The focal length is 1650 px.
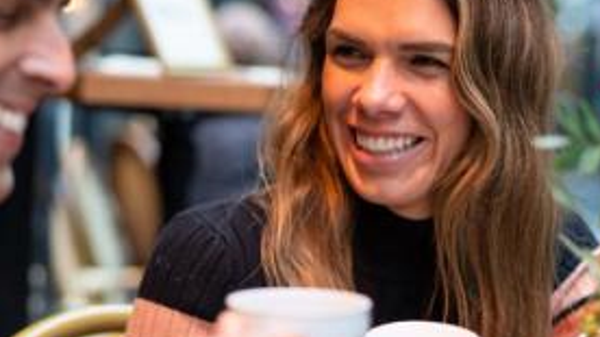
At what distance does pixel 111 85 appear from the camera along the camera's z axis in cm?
362

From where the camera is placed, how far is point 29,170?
360cm

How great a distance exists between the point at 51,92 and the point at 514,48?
38.3 inches

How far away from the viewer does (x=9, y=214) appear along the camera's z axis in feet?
11.7

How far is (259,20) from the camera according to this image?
6.67 m

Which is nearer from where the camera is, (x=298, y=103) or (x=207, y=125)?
(x=298, y=103)

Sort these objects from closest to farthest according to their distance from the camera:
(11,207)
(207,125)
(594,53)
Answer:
(11,207) < (207,125) < (594,53)

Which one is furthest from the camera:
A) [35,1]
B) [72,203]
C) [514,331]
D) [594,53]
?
[594,53]

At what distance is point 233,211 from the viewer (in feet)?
6.75

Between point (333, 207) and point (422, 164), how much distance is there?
0.13 metres

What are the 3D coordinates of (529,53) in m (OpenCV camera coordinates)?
(0.28, -0.14, 2.04)

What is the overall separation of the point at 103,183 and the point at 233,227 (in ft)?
18.8

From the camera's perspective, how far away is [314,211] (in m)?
2.03

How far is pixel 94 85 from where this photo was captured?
3.58 meters

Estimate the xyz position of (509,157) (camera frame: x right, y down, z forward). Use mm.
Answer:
(256, -13, 2017)

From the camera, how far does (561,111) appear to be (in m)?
1.56

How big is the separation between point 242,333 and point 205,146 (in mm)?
3556

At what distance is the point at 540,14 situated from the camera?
2061 millimetres

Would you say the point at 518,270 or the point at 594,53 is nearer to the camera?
the point at 518,270

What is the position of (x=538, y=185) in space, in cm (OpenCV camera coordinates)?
(29, 2, 205)

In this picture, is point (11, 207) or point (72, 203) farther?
point (72, 203)

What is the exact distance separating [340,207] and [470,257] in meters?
0.17

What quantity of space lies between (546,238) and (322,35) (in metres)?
0.39
